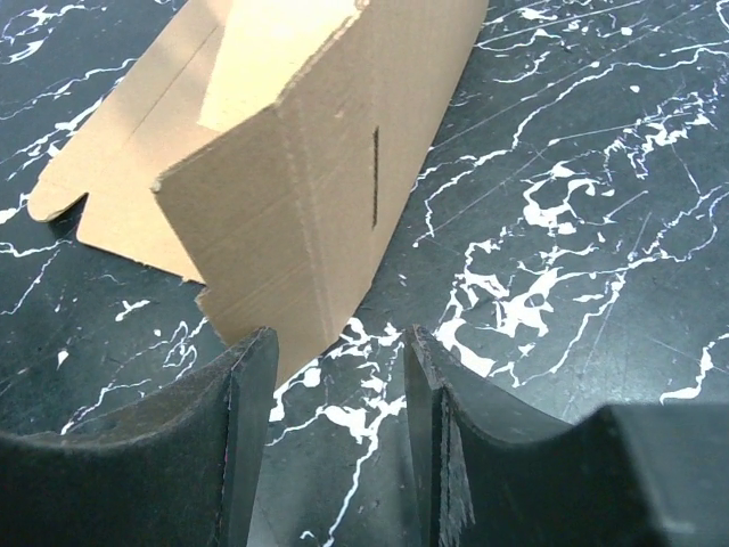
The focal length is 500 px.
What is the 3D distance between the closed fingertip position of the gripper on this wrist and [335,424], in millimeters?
59

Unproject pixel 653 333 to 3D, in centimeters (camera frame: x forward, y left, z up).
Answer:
(20.1, -11.8, -2.4)

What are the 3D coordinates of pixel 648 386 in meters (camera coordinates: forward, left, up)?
(0.191, -0.111, -0.044)

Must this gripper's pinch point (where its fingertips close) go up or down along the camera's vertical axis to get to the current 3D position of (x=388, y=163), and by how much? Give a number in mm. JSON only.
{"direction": "up", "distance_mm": 61}

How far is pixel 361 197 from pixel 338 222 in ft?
0.050

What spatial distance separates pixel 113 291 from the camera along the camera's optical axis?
0.230 m

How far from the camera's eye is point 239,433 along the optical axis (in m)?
0.103

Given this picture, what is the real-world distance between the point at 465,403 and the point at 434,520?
0.025 metres

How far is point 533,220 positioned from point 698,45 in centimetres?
16.1

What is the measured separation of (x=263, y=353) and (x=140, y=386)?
10.6 cm

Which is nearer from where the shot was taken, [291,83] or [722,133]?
[291,83]

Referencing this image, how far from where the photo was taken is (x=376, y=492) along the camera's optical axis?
180 mm

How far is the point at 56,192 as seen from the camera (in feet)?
0.846

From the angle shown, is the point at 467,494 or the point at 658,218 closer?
the point at 467,494

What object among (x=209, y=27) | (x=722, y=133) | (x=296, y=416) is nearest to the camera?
(x=296, y=416)

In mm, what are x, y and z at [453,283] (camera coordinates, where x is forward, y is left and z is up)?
(219, -39, -4)

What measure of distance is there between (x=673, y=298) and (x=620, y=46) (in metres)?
0.162

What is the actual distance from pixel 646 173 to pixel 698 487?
24.7cm

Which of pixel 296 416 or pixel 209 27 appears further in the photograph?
pixel 209 27

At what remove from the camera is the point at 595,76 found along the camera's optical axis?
0.899 feet

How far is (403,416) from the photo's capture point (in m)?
0.192

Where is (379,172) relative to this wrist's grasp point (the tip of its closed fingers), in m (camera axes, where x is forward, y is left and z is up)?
(0.034, -0.014, 0.056)

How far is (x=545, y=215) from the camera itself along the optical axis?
232 mm

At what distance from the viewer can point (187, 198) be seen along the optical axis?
0.347ft

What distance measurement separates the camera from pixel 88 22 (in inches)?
13.25

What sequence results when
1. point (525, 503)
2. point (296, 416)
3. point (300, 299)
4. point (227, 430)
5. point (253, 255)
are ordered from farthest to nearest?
point (296, 416)
point (300, 299)
point (253, 255)
point (227, 430)
point (525, 503)

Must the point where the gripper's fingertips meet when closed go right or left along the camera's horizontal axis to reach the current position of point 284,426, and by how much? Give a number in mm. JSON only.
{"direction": "left", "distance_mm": 23}
